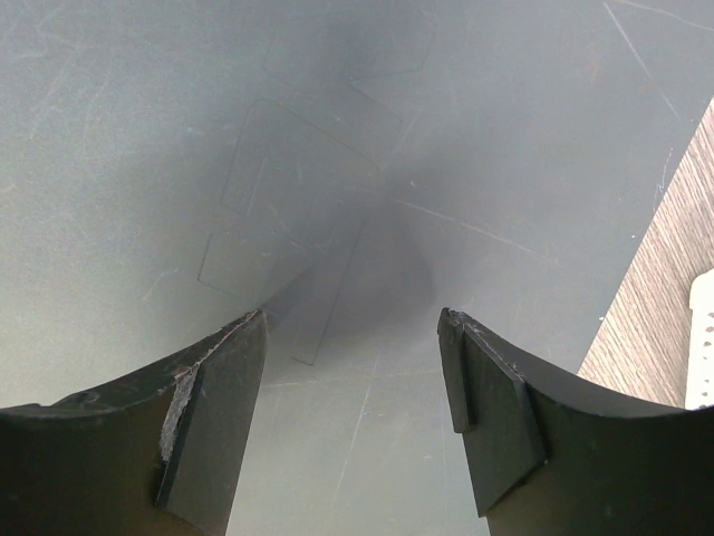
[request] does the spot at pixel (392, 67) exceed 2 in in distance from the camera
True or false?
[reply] True
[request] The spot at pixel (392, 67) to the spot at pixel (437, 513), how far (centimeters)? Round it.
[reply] 19 cm
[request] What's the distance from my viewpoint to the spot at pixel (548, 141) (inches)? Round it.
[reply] 6 in
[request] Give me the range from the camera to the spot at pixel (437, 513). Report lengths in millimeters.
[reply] 198 mm
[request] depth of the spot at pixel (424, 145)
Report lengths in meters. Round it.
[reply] 0.15 m
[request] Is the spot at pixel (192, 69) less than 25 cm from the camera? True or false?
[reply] True
